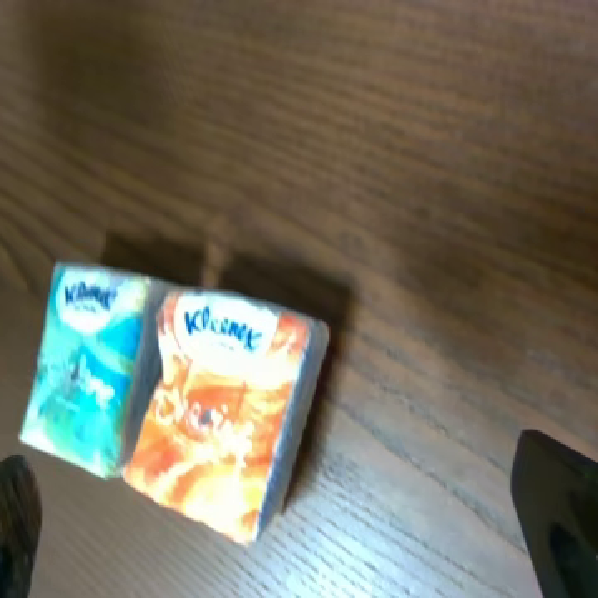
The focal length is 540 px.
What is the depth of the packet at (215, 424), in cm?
17.4
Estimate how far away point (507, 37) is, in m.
0.17
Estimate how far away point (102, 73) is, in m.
0.25
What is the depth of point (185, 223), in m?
0.22
